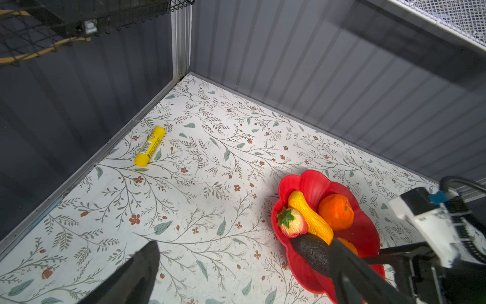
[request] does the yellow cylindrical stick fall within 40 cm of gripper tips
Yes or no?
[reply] yes
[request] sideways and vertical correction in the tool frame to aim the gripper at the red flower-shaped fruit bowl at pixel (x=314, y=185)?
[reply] right by 18.6 cm, down by 17.7 cm
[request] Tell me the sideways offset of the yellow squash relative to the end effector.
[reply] right by 16.4 cm
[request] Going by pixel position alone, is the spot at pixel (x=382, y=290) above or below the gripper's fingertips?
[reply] below
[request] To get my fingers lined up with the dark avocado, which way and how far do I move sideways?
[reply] right by 13.1 cm
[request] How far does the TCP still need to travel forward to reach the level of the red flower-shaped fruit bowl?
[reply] 28.8 cm
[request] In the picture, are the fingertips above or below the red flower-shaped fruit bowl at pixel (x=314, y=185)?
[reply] below
